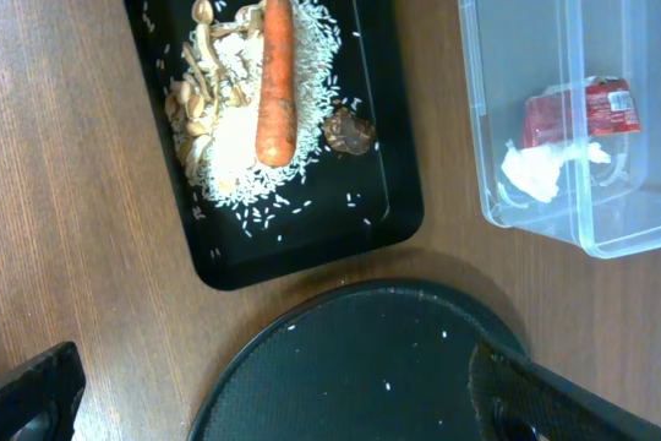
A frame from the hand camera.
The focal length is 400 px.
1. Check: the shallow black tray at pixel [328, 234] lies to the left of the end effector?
No.
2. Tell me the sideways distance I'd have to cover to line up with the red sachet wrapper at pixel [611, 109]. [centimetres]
30.1 cm to the right to line up with the red sachet wrapper at pixel [611, 109].
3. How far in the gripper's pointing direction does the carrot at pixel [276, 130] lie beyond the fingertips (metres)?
Something like 0.208 m.
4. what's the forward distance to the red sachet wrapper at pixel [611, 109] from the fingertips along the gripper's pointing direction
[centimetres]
29.5 cm.
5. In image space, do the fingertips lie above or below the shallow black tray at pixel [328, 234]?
The fingertips appear below the shallow black tray at pixel [328, 234] in the photo.
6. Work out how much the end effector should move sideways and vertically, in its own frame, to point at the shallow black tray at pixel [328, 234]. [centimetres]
To line the gripper up with the shallow black tray at pixel [328, 234] in its own frame, it should move 4.3 cm to the right and 8.9 cm down.
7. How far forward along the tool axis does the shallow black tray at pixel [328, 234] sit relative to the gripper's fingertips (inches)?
9.2 in in the pointing direction.
